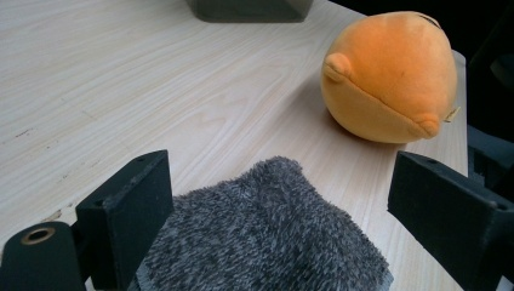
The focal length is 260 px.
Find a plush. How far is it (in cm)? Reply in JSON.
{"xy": [389, 69], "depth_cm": 20.9}
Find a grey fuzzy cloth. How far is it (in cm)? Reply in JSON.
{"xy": [253, 234], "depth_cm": 15.2}
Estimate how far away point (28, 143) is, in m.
0.20
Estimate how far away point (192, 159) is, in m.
0.22
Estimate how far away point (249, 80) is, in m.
0.31
